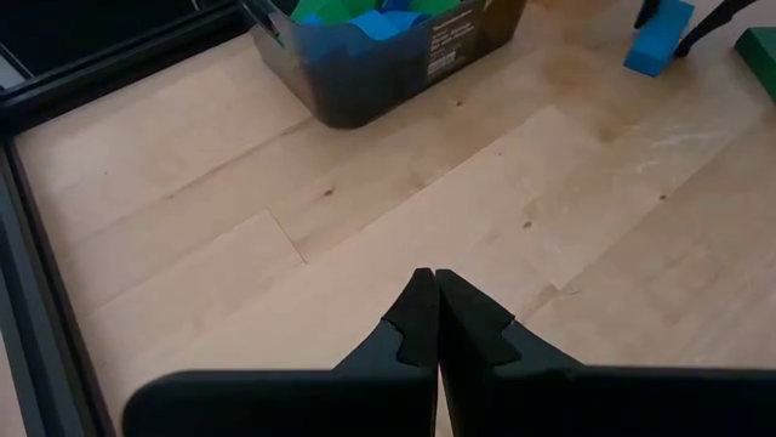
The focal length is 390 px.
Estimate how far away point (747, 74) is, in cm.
28.1
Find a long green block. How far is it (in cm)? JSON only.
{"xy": [755, 46], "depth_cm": 28.0}
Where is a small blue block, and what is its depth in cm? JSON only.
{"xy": [650, 55], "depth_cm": 27.5}
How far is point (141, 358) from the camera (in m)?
0.196
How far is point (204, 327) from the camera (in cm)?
20.2
